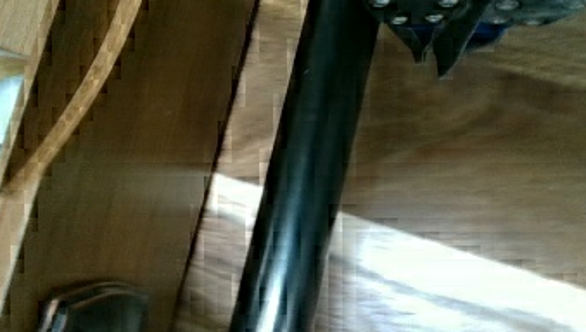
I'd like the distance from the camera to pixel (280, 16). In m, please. Around 0.223 m.
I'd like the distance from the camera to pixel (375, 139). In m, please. Around 0.209 m.
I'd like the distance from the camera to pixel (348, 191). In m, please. Around 0.208 m.
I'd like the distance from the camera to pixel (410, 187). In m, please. Around 0.203 m.
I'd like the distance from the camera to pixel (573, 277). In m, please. Around 0.185 m.
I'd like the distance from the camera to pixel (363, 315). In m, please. Around 0.199 m.
